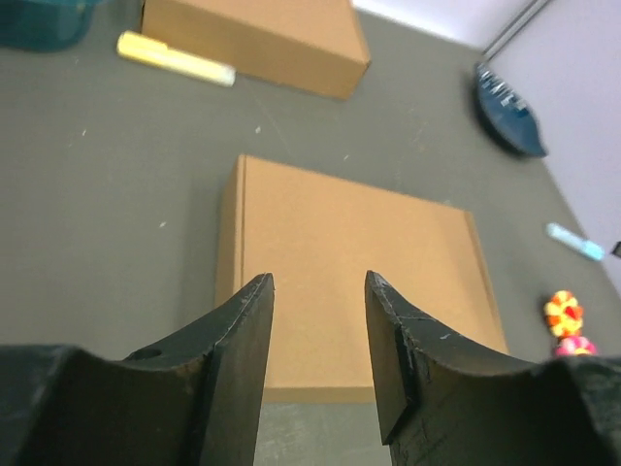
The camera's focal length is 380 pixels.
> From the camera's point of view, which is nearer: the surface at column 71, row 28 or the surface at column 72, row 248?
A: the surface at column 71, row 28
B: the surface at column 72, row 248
B
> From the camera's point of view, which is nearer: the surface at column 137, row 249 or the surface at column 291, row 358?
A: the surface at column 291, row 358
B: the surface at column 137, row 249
A
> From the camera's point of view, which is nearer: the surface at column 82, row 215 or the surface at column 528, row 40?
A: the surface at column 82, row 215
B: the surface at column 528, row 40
A
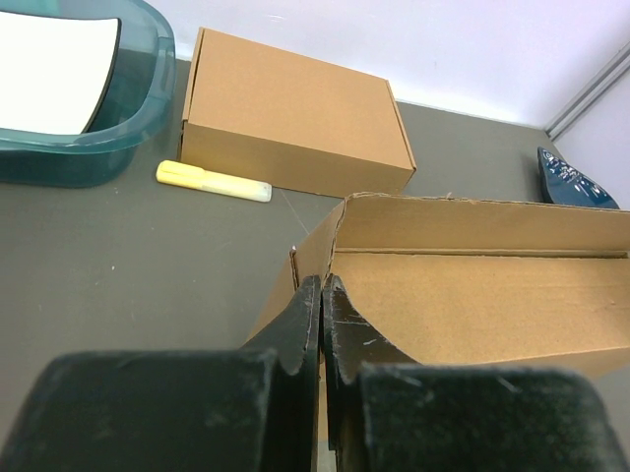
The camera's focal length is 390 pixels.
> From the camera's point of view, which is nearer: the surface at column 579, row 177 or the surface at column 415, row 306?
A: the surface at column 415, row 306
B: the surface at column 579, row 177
A
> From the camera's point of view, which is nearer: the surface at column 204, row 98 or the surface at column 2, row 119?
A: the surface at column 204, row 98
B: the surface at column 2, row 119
B
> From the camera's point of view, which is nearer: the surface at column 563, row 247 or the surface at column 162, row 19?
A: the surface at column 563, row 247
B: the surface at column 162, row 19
A
